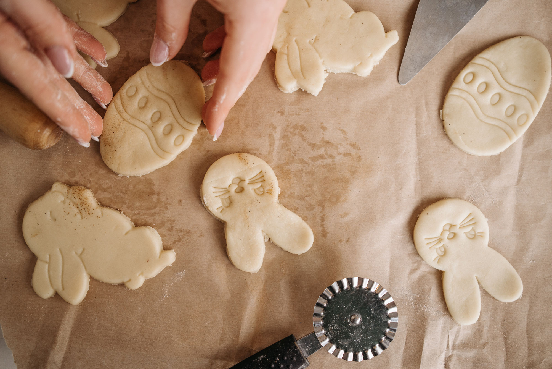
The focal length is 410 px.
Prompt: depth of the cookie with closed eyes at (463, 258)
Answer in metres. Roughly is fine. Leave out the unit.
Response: 0.22

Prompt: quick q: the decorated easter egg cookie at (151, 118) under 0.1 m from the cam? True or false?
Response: False

